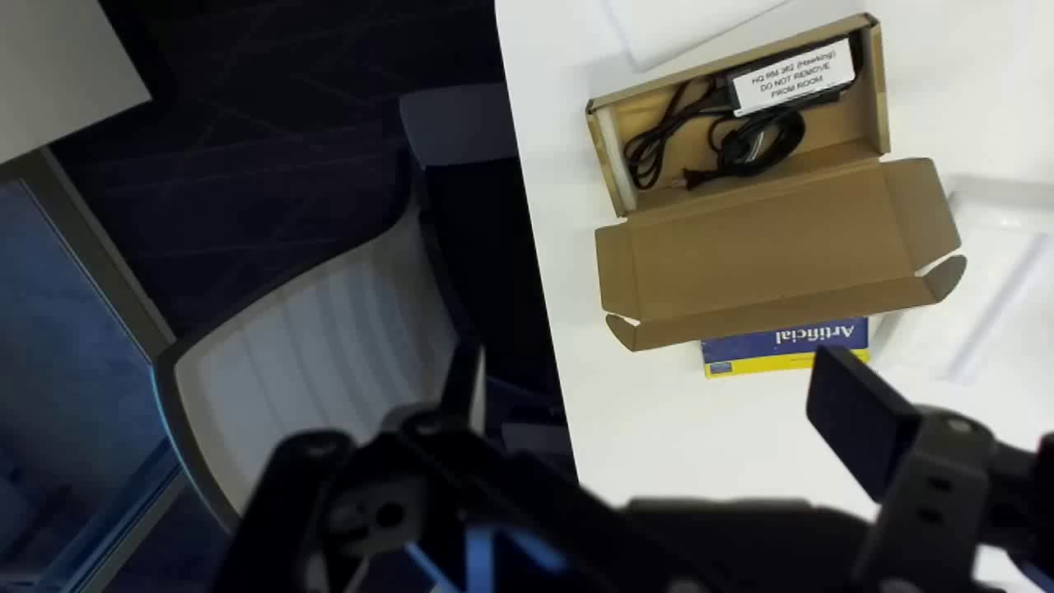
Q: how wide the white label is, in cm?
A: 3.6 centimeters
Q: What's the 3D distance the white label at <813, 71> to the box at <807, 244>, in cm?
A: 15.4 centimeters
